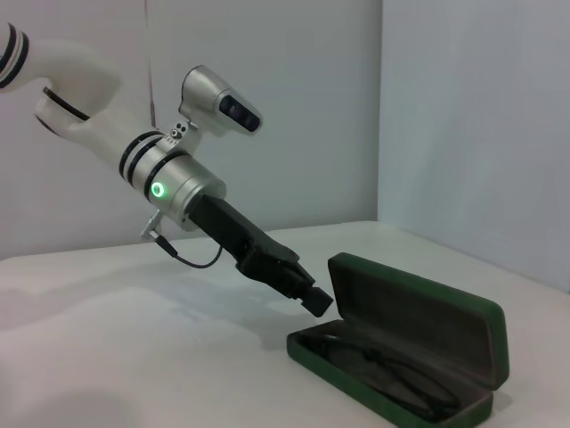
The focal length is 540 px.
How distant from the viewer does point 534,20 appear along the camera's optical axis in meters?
0.583

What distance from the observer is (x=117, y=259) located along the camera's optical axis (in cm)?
69.6

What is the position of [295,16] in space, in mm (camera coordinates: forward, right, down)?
(787, 6, -288)

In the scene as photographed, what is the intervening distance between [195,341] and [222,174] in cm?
37.1

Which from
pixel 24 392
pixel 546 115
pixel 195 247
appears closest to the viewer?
pixel 24 392

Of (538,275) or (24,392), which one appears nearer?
(24,392)

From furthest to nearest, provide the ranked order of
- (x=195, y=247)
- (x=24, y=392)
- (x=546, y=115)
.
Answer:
(x=195, y=247) > (x=546, y=115) > (x=24, y=392)

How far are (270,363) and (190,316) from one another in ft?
0.397

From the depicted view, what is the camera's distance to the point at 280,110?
825 mm

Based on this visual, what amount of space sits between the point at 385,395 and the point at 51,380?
0.251 metres

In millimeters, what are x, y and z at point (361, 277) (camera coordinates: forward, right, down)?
(440, 57, 51)

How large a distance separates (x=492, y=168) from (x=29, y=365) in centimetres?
53.6

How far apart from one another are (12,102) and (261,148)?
1.110 ft

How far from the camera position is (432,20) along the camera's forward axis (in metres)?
0.730

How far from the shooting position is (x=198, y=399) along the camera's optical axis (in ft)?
1.294

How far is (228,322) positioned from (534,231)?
0.358 meters

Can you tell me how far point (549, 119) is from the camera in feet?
1.893

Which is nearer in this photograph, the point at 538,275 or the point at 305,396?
the point at 305,396

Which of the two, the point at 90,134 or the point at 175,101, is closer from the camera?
the point at 90,134

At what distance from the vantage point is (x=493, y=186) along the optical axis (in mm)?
661

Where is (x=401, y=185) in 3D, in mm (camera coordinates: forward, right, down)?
(838, 171, -47)

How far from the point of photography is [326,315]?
0.529 metres

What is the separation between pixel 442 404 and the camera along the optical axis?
0.358 m
